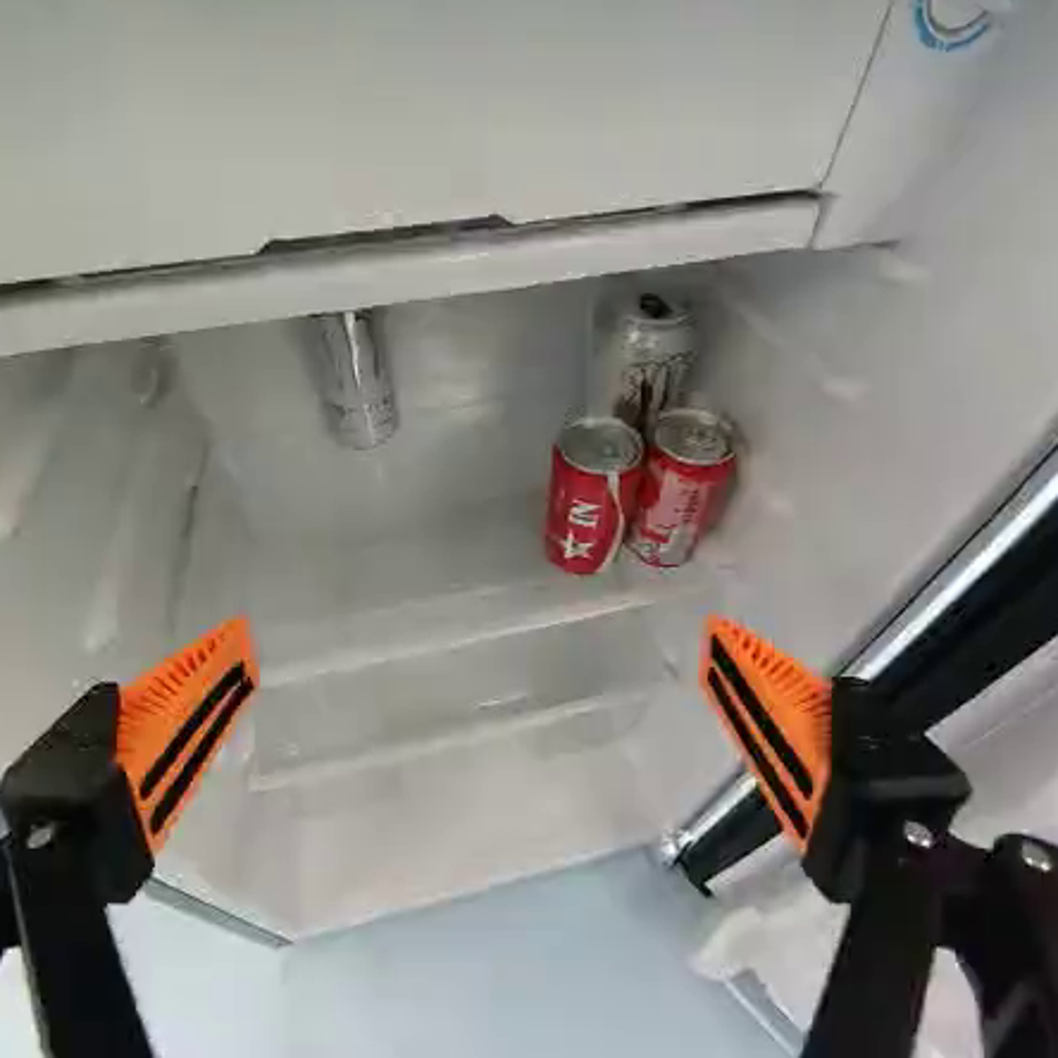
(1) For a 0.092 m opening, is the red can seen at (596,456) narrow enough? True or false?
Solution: True.
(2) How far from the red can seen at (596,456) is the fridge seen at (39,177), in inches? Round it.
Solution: Estimated: 11 in.
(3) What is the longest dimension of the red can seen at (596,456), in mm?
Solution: close to 107 mm
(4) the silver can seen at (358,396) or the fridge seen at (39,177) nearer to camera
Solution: It looks like the fridge is nearer.
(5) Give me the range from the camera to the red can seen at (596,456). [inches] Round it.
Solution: It's about 14 in away.
